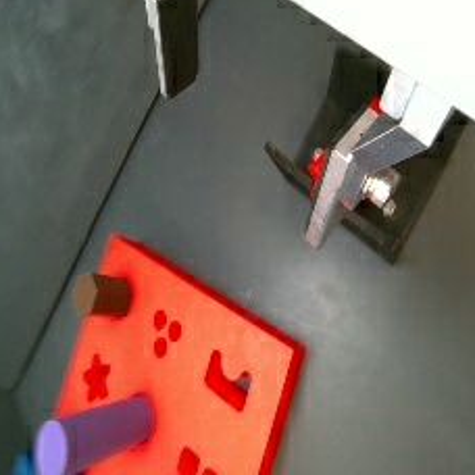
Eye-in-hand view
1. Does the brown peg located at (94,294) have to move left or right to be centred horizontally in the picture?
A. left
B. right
B
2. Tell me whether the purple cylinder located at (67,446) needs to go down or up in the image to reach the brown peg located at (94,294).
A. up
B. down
A
